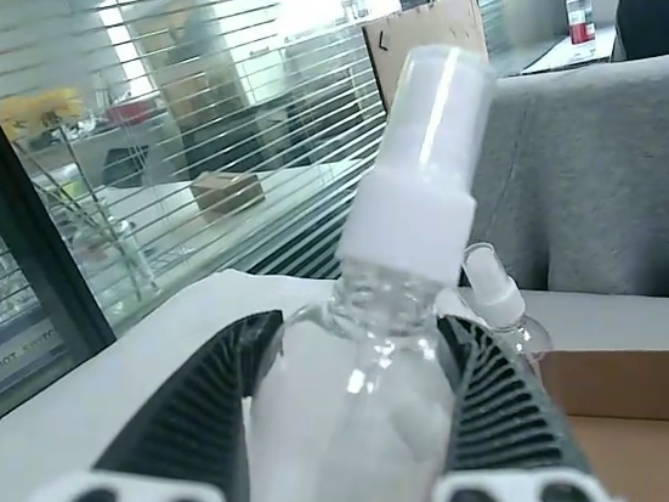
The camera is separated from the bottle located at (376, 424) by 108 mm.
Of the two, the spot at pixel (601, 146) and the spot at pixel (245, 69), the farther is the spot at pixel (245, 69).
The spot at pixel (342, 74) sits 1183 mm from the camera.
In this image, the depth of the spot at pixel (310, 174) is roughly 1123 mm.
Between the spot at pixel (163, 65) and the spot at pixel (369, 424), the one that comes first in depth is the spot at pixel (369, 424).
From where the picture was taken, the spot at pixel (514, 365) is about 100 mm away.
